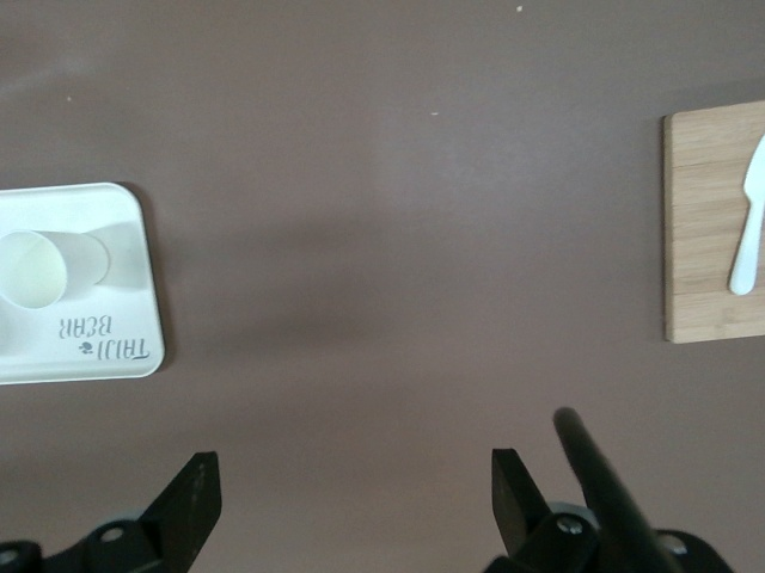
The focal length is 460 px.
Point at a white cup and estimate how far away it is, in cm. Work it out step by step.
Position in the image: (49, 267)
Edge pixels: (54, 232), (54, 302)
Apparent size = 302 − 232 = 70 px
Real size ≈ 7.2 cm
Distance from the camera = focal length × real size ÷ apparent size = 460 × 7.2 ÷ 70 = 47.3 cm
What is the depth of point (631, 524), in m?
0.104
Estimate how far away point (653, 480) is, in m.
0.539
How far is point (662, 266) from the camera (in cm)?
49.1
